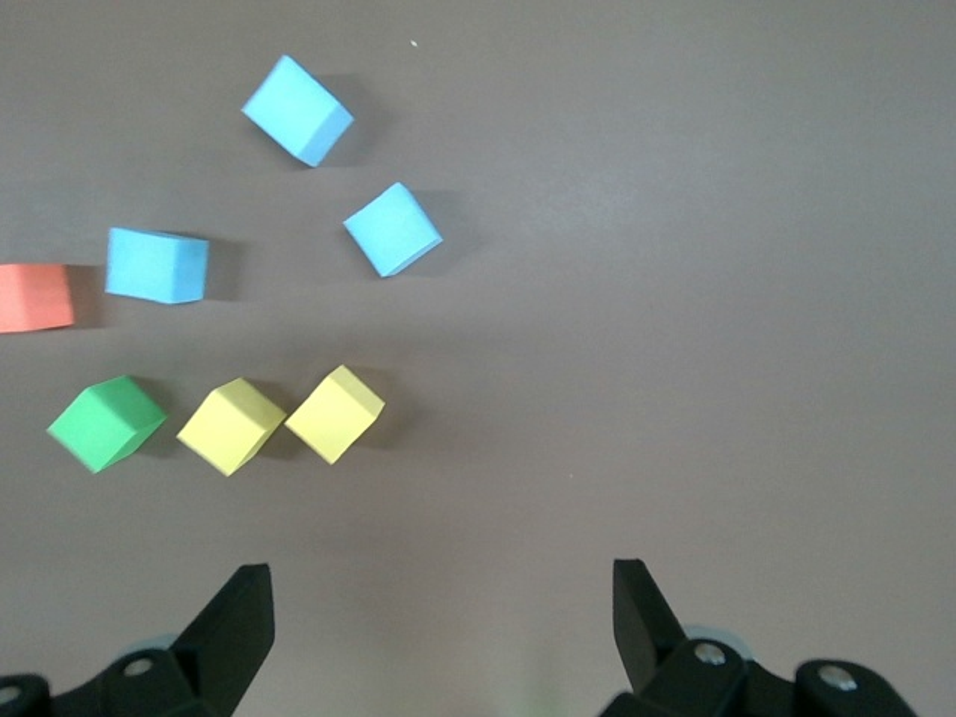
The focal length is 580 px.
Scanning the image from right to left, is the yellow cube at <233, 421> passed before the light blue block at <393, 230>? Format: JSON
Answer: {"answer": "no"}
Turn the image a quarter turn counterclockwise. Which of the light blue block at <393, 230> or the yellow cube at <233, 421> would then be further left? Format: JSON
Answer: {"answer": "the light blue block"}
Cropping slivers off the image's upper edge, which object is lost sooner, the yellow cube at <233, 421> or the light blue block at <393, 230>? Format: JSON
Answer: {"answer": "the light blue block"}
Which direction in the camera image, right or left, would you advise sending the gripper so it ends up farther from the light blue block at <393, 230>? Format: JSON
Answer: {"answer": "right"}
Would a person facing the camera need to reach to their right to get the yellow cube at <233, 421>? Format: JSON
Answer: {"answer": "yes"}
